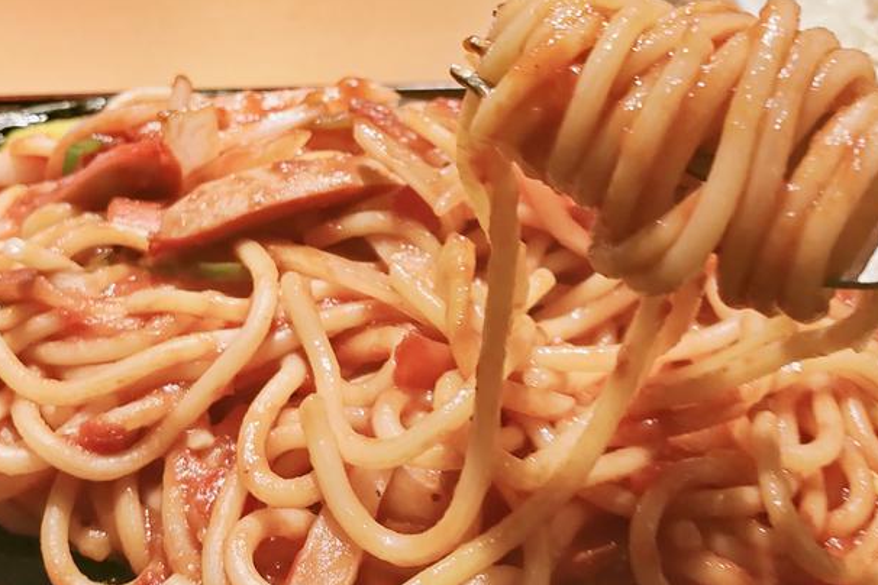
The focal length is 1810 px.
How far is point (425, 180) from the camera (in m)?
0.371
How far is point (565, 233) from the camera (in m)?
0.369
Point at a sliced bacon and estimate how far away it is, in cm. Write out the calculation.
Position in the image: (264, 197)
Opposite edges: (154, 238), (380, 168)
Size in pixels = sqrt((380 - 154)**2 + (238 - 168)**2) = 237 px
True size ~ 4.9 cm
Depth = focal length * true size / size in pixels = 1810 * 4.9 / 237 = 37.4 cm
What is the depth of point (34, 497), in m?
0.358
